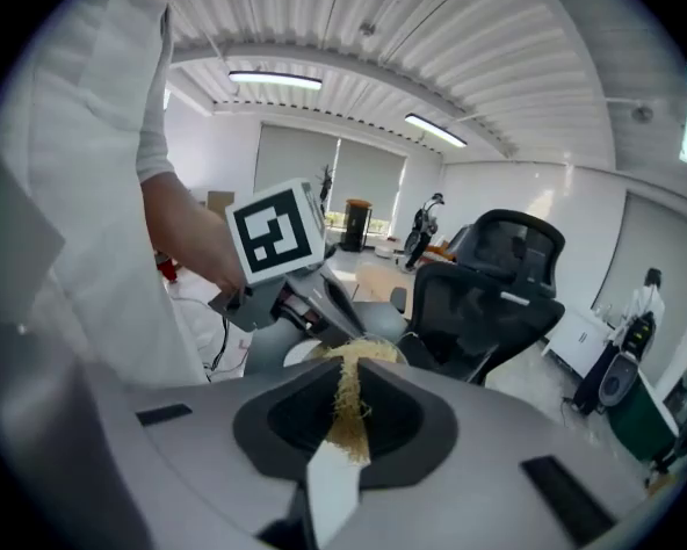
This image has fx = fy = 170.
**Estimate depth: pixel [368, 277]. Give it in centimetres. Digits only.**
168.3

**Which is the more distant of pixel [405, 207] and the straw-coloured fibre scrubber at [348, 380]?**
pixel [405, 207]

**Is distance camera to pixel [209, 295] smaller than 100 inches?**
Yep.

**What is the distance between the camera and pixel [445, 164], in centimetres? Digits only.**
358.2

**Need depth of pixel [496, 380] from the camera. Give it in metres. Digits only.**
1.159

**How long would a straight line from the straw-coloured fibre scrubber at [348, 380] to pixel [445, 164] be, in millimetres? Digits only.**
5201

